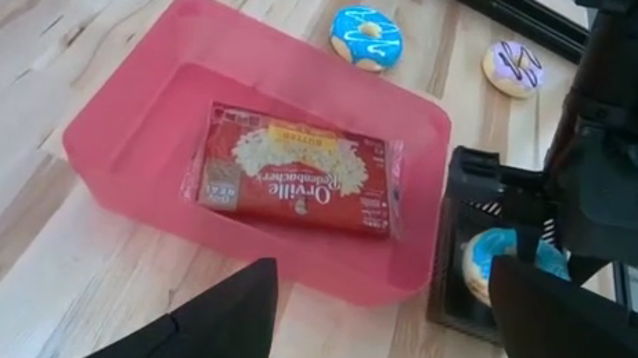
Operator: Tell me the distance from the viewpoint to the popcorn packet at pixel (298, 180). Give it in cm. Leave out the unit.
Robot: 37.5
Operator: Which one is closer to the lens, the spot at (552, 39) or the spot at (119, 170), in this image?
Robot: spot at (119, 170)
Operator: How far does the spot at (382, 272) lie from the point of view of this shot, in cm? Leave out the unit.
Robot: 36.8
Operator: Give me the range from the camera to the red tray at pixel (132, 104). Give it in cm. Leave out the unit.
Robot: 35.6
Operator: Looking at this photo, what's the depth of the spot at (155, 126), in cm? Leave out the unit.
Robot: 38.1
